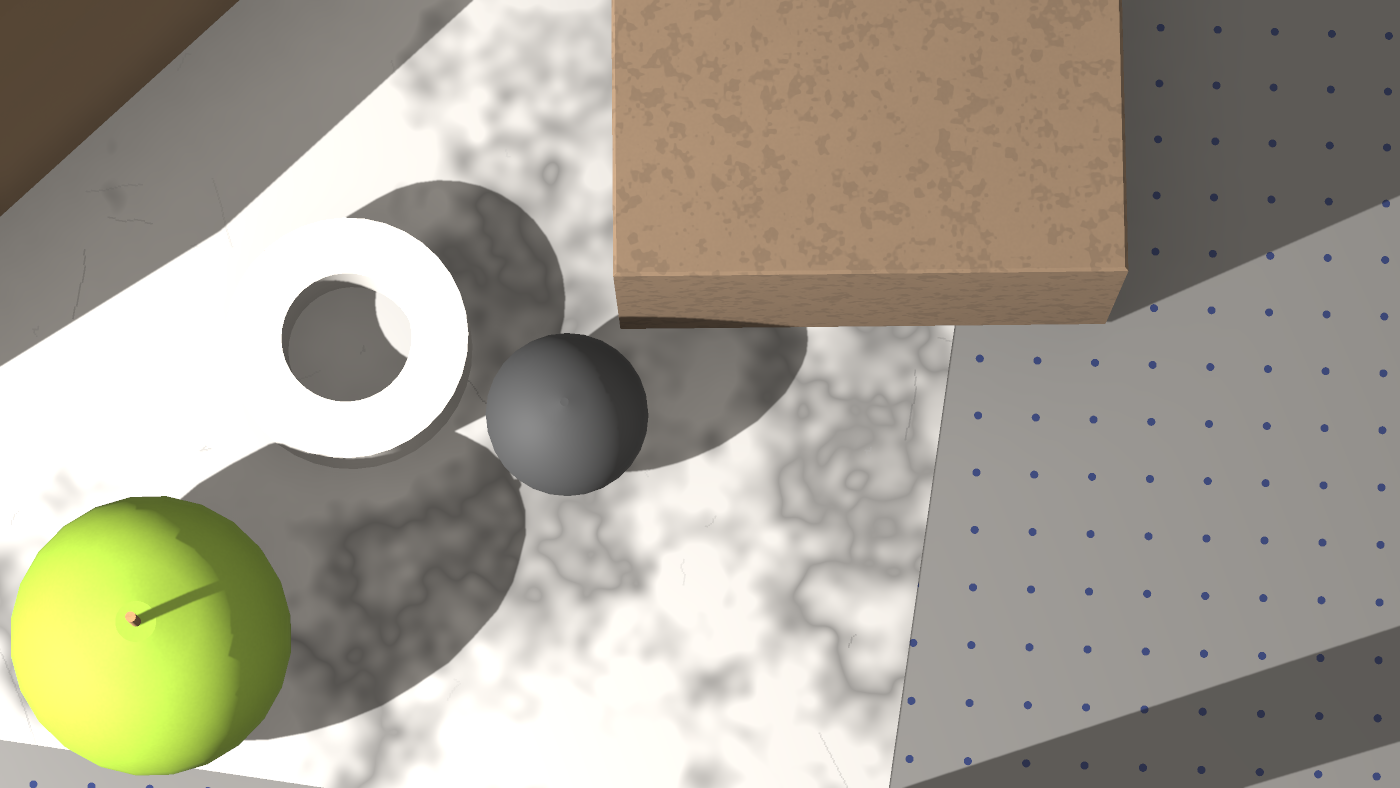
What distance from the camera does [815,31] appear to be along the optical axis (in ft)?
3.790

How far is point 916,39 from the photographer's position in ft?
3.789

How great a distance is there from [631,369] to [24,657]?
162mm

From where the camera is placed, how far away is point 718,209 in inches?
45.23

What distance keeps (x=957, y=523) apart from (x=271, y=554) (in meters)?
0.170

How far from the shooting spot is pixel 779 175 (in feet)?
3.773

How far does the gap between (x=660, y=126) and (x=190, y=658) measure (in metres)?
0.167

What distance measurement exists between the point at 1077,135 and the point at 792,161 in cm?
6.7

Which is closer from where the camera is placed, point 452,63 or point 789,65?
point 789,65

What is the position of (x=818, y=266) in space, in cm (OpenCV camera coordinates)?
(2.8, -3.0, 114.6)

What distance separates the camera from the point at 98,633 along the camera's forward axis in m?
1.147

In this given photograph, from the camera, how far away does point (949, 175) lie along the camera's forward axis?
1.150 meters

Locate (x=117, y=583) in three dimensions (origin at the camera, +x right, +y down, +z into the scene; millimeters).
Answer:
(-137, 45, 1149)

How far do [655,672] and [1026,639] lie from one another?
9.2 centimetres

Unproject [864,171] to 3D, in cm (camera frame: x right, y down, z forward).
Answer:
(3.9, -5.2, 115.0)

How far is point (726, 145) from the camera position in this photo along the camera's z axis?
115.1 centimetres

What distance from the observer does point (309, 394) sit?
3.932 ft

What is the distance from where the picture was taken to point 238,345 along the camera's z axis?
1200 millimetres

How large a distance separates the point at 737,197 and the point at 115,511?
0.167 metres
